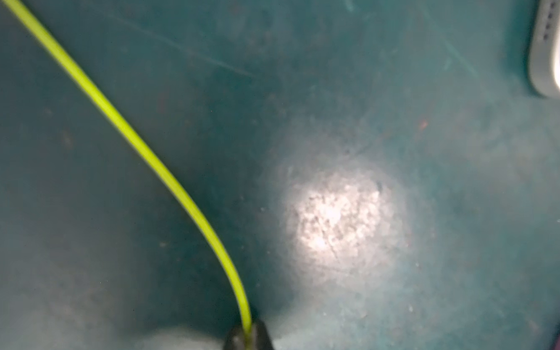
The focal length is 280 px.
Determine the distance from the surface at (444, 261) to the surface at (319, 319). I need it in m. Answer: 0.045 metres
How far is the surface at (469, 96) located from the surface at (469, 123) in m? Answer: 0.007 metres
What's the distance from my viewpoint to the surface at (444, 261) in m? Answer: 0.099 metres
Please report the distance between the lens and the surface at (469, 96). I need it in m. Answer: 0.085 metres
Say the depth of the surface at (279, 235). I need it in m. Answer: 0.086 metres
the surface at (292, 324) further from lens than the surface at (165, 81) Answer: yes
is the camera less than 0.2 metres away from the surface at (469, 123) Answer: yes
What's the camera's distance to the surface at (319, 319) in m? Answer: 0.097 metres
